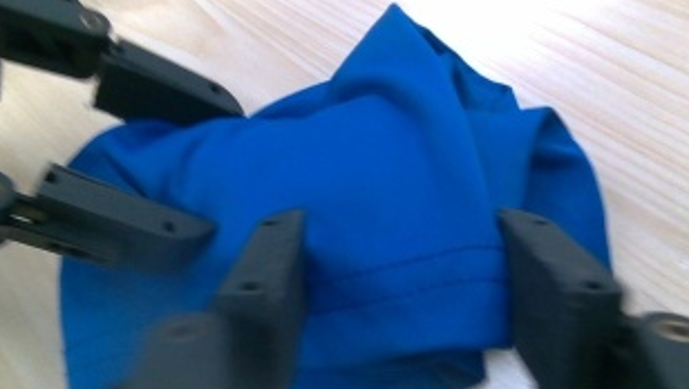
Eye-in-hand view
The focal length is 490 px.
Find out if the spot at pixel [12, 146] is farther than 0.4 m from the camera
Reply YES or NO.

NO

